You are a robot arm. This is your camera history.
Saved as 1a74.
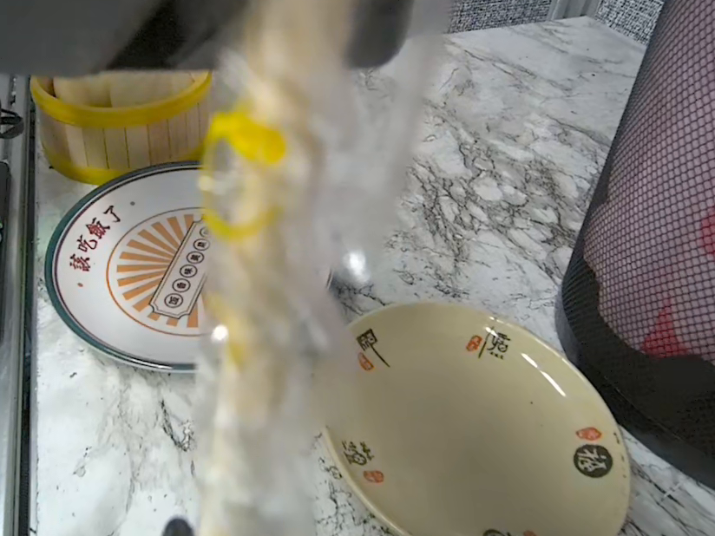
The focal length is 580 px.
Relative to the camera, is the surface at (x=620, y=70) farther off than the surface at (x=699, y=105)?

Yep

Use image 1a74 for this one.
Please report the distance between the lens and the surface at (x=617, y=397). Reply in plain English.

The camera's distance to the surface at (x=617, y=397) comes out to 0.378 m.

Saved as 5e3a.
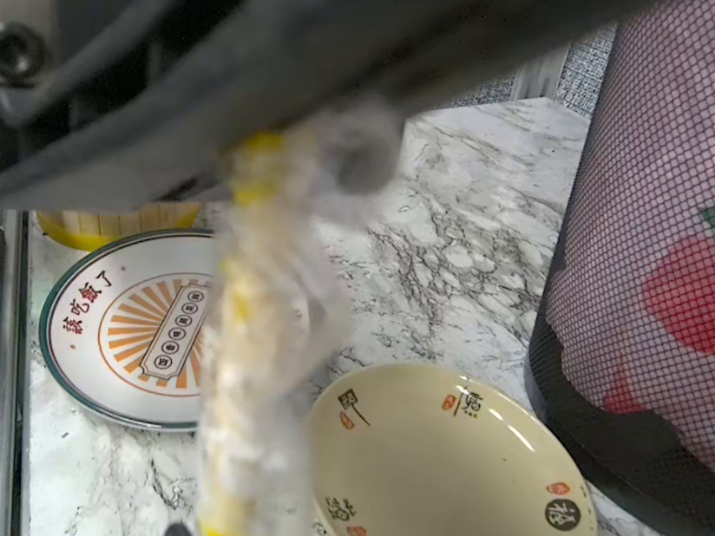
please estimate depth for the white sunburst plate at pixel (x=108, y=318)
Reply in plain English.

Measured from the camera, the white sunburst plate at pixel (x=108, y=318) is 0.425 m away.

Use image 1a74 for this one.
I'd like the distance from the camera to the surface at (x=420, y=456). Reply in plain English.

The depth of the surface at (x=420, y=456) is 0.337 m.

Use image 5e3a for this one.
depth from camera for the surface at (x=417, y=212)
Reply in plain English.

The estimated depth of the surface at (x=417, y=212) from the camera is 0.626 m.

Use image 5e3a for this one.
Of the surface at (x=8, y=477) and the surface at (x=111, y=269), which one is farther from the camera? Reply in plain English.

Of the surface at (x=111, y=269) and the surface at (x=8, y=477), the one with the larger depth is the surface at (x=111, y=269).

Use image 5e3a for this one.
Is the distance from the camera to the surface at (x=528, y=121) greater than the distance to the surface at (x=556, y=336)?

Yep

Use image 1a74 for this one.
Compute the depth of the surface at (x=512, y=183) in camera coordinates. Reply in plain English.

The z-distance from the camera to the surface at (x=512, y=183) is 0.559 m.

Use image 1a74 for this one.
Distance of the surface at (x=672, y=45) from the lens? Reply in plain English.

The surface at (x=672, y=45) appears at a camera distance of 0.310 m.

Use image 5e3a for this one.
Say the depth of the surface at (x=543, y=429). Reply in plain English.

Looking through the camera, the surface at (x=543, y=429) is about 0.397 m away.

